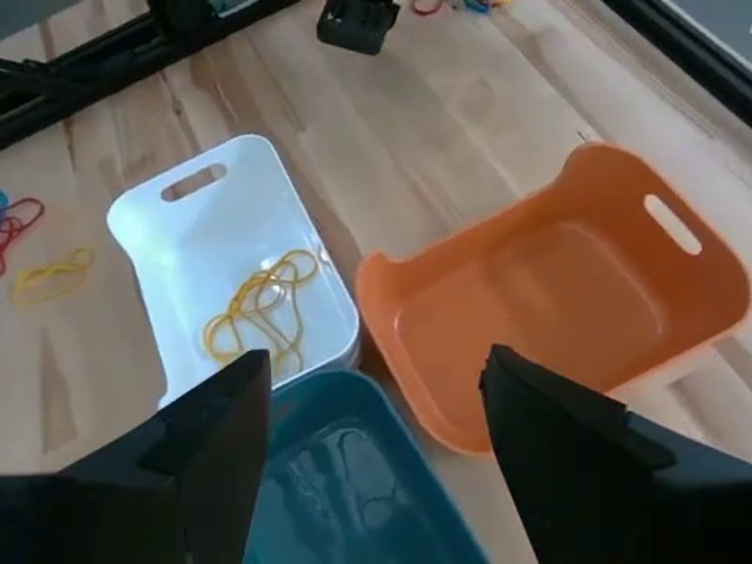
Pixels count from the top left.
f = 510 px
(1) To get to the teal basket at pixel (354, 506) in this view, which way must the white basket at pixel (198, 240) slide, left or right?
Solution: right
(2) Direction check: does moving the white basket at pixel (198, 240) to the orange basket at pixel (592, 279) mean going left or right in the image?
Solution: right
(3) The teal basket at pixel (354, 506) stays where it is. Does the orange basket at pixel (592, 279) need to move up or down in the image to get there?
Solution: down
